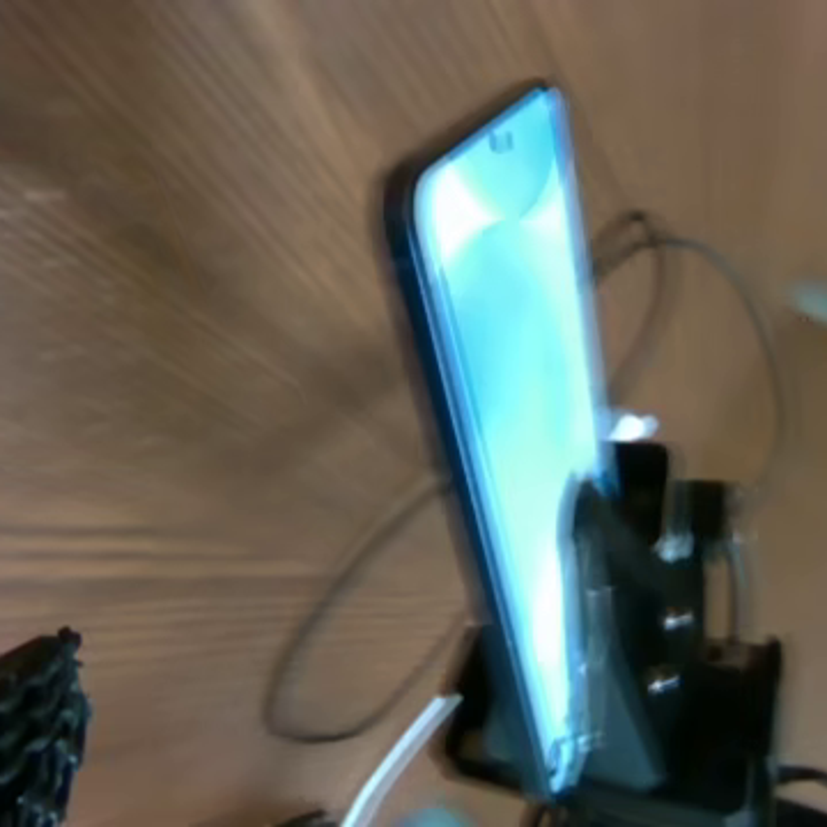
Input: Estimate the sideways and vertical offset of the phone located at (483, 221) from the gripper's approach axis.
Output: Go 0.7 cm to the right and 4.5 cm up.
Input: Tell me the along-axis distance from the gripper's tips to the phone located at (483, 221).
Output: About 6.0 cm, forward only.
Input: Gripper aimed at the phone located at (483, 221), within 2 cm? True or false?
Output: False.
